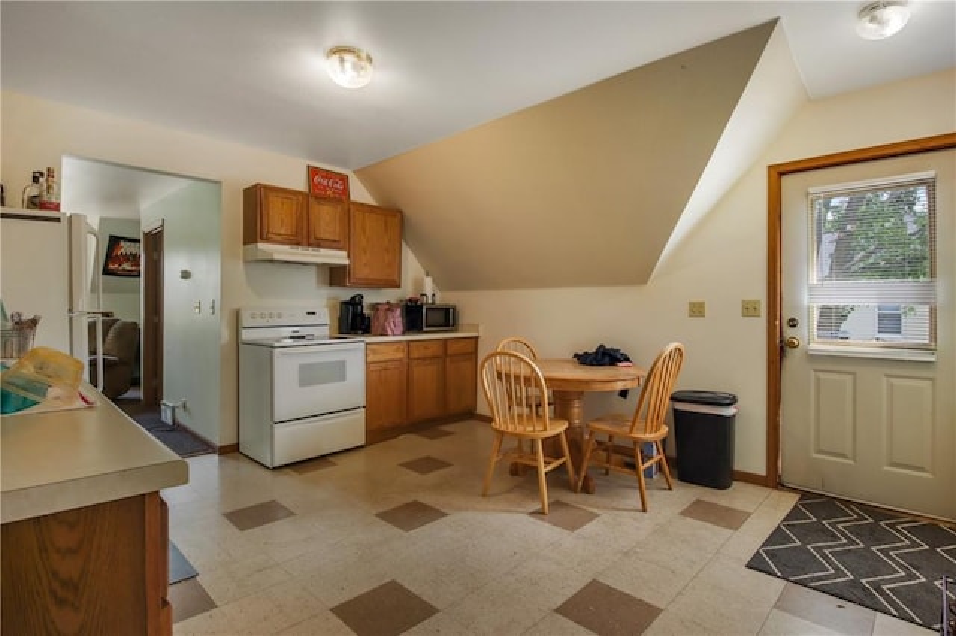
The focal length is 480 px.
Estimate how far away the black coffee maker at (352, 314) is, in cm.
434.2
